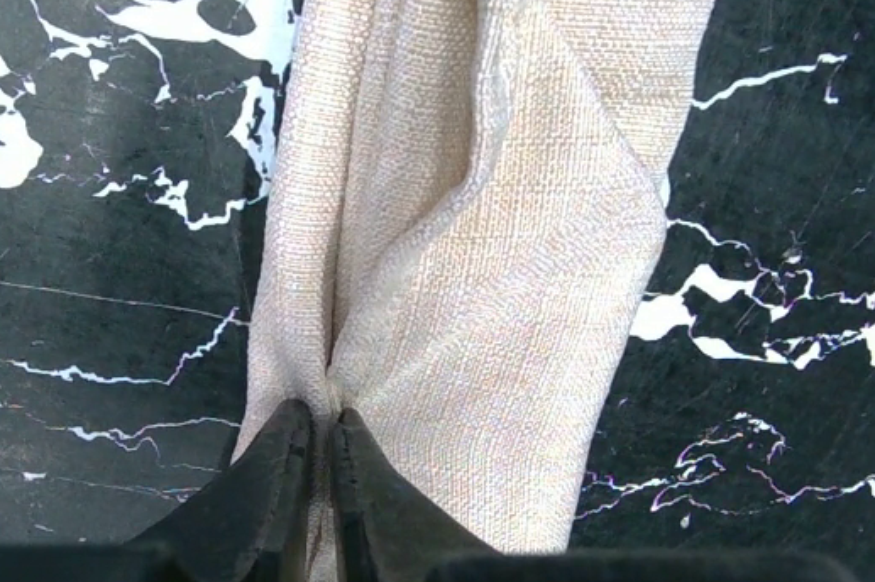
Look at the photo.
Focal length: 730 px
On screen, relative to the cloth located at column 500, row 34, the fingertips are lower.
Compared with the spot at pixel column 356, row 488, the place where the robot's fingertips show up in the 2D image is higher.
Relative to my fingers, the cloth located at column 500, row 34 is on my right.
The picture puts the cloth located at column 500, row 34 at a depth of 127 mm.
